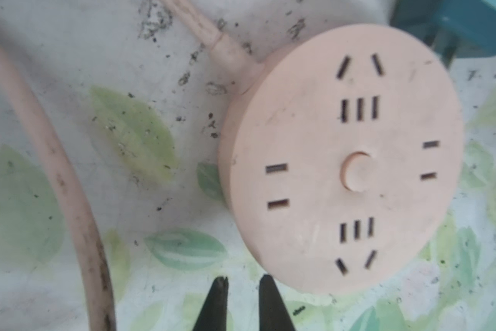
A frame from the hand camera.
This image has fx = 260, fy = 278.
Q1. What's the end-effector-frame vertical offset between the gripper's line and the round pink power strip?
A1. Up: 47 millimetres.

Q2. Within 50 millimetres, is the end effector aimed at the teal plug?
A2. No.

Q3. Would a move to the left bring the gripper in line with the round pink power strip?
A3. No.

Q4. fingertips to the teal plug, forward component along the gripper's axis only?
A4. 49 millimetres.

